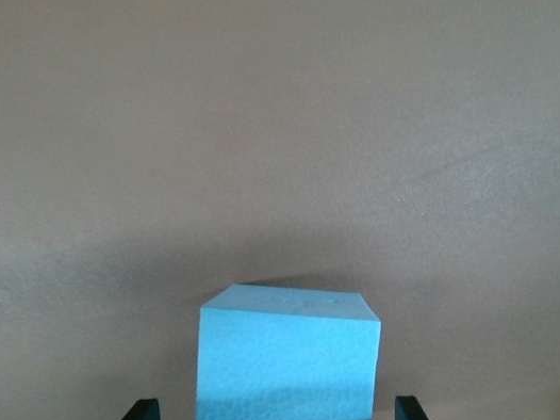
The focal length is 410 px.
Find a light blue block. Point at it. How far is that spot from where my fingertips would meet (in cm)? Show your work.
Where the fingertips would meet: at (277, 405), depth ≈ 16.4 cm
Light blue block: at (289, 355), depth ≈ 13.4 cm
Forward = object depth - fingertip depth = 13.4 - 16.4 = -3.0 cm
Right of the fingertips ≈ 0.6 cm
Down from the fingertips ≈ -2.7 cm
Distance = √(forward² + right² + down²) = √((-3.0)² + 0.6² + (-2.7)²) = 4.1 cm
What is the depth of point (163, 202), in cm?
19.2
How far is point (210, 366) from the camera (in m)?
0.135
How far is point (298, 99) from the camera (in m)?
0.188
